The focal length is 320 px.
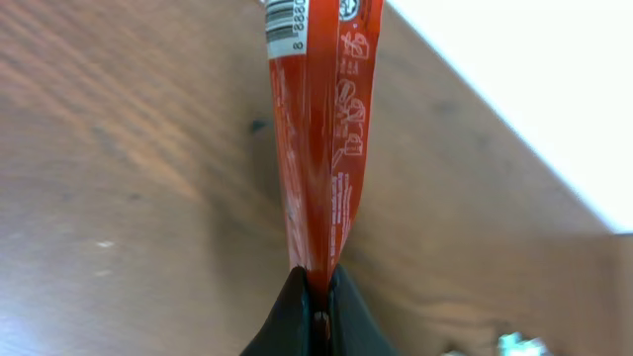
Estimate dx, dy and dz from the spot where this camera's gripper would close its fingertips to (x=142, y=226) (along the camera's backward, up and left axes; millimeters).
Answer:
(-126, 0, 118)

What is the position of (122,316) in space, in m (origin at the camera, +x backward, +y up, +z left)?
(-0.204, -0.090, 0.123)

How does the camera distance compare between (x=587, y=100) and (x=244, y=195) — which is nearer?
(x=244, y=195)

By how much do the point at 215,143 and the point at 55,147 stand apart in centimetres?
10.3

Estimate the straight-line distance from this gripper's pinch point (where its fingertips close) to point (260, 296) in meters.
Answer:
0.174

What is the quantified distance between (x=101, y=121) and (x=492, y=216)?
0.454 m

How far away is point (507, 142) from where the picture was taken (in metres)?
0.495

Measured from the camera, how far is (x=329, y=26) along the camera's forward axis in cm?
7.8

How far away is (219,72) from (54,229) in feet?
0.541

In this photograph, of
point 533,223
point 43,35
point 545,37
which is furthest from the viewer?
point 533,223

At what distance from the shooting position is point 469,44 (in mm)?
428

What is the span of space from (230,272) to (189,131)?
0.375ft

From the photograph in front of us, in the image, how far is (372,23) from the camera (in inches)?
3.19

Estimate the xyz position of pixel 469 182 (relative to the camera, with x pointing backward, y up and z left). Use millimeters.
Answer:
(-424, -8, -206)

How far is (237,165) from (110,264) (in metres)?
0.113

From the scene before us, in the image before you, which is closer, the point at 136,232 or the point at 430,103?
the point at 136,232

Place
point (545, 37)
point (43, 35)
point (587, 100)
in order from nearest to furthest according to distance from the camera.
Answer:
point (43, 35) → point (545, 37) → point (587, 100)

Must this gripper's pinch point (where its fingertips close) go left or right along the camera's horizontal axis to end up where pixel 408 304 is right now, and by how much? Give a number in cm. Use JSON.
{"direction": "right", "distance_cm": 9.8}

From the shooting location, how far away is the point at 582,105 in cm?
44.0

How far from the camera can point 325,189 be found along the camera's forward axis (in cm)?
8.1

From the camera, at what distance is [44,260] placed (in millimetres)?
191

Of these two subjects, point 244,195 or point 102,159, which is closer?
point 102,159

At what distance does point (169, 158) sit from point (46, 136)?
74mm

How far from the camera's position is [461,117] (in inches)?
17.51

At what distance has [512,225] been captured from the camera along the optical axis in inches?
17.92

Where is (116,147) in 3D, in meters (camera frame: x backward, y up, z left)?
(-0.223, 0.020, 0.138)

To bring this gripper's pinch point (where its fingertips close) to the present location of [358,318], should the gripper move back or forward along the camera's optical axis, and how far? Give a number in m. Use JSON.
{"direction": "back", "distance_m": 0.031}
